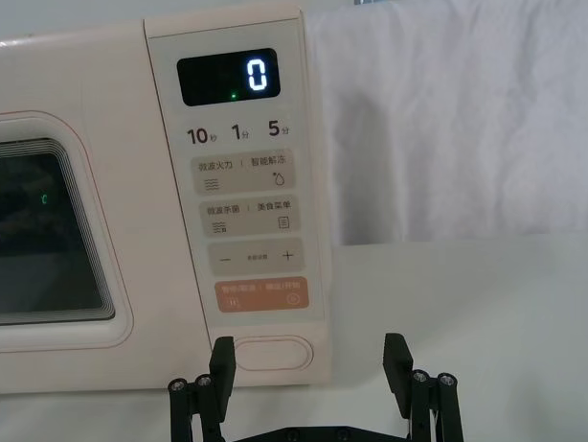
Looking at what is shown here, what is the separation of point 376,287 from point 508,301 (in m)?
0.124

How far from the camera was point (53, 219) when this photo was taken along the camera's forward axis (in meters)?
0.235

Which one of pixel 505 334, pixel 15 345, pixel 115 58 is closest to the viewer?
pixel 115 58

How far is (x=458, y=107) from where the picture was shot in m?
0.512

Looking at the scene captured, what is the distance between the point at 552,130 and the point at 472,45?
6.44 inches

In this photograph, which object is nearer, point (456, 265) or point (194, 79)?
point (194, 79)

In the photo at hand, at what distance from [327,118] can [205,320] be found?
1.213 ft

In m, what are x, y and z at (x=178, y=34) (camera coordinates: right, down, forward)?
(-0.058, -0.094, 0.188)

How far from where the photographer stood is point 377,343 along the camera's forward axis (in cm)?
31.7

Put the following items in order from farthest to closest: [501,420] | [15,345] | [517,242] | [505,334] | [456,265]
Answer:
[517,242] → [456,265] → [505,334] → [15,345] → [501,420]

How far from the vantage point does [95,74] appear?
19.8cm

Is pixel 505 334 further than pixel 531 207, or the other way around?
pixel 531 207

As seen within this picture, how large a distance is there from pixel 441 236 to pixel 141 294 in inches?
18.41

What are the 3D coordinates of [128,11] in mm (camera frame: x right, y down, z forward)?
(-293, -372, 660)

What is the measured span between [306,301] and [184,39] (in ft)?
0.536

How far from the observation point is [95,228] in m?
0.233

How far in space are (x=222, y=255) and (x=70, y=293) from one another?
11.6cm

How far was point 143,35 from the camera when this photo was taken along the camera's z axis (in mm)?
190

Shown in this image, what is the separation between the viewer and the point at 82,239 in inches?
9.38

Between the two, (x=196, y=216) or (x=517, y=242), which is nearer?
(x=196, y=216)

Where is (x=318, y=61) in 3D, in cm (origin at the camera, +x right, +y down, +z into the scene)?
(3.3, -21.4, 50.6)

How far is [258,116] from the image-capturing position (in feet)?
0.656

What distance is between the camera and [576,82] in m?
0.488
